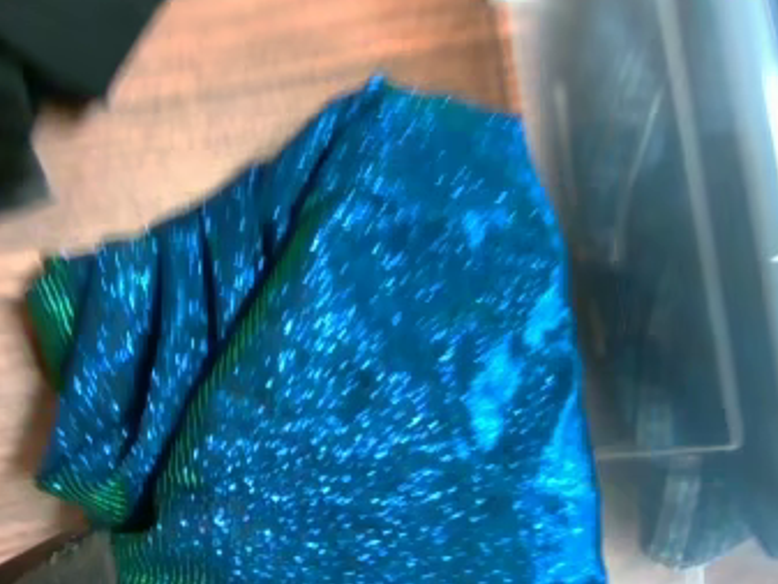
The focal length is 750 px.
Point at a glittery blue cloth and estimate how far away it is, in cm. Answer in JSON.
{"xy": [319, 446], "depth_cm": 18.7}
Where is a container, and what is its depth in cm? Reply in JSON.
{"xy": [654, 88], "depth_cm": 25.1}
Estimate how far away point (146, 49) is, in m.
0.251
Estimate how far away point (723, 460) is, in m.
0.237
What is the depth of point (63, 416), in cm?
17.9
